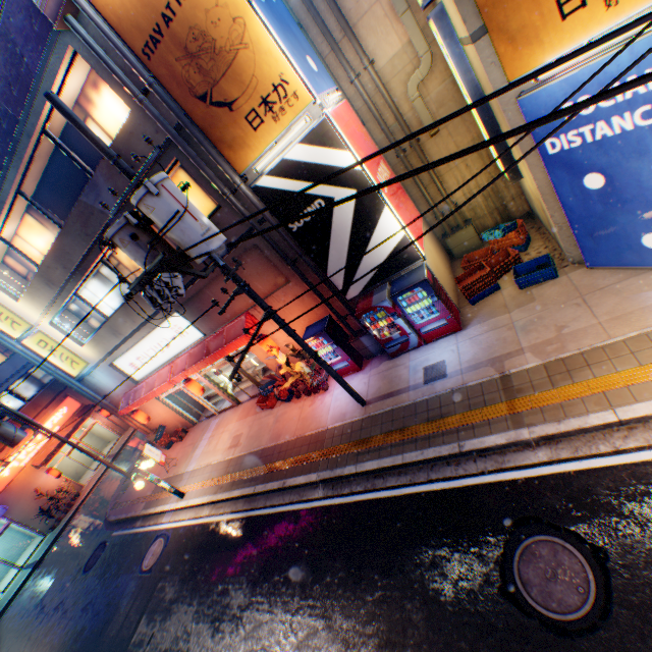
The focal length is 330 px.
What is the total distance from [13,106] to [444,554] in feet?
48.8

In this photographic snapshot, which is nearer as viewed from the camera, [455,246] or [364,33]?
[364,33]

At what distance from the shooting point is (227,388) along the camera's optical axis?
1844cm

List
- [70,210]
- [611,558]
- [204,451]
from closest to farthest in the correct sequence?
1. [611,558]
2. [70,210]
3. [204,451]

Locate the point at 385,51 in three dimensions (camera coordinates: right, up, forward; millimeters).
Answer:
(1691, 7790, 9250)

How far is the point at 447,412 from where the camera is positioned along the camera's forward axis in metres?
7.80

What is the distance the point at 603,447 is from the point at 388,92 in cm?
1046

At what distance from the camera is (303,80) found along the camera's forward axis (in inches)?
276

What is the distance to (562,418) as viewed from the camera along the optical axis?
6047mm

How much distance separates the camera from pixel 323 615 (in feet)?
21.7

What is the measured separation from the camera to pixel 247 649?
7.19 metres

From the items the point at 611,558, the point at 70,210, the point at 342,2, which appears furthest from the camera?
the point at 70,210

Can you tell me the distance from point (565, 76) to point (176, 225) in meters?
7.21

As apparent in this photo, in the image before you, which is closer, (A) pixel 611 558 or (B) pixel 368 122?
(A) pixel 611 558

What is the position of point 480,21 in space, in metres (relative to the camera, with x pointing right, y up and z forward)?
(2.78, 5.48, 5.87)

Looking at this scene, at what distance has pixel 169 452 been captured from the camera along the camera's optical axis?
58.3 feet

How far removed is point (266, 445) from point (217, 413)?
20.0 ft

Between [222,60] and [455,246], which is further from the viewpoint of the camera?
[455,246]

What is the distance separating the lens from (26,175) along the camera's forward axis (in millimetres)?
10234

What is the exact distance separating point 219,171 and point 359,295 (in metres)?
5.32

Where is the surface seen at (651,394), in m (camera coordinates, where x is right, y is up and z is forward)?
(5.40, -1.14, 5.41)

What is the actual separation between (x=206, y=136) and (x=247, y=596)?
11.5 m

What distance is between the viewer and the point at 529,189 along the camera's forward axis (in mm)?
8828
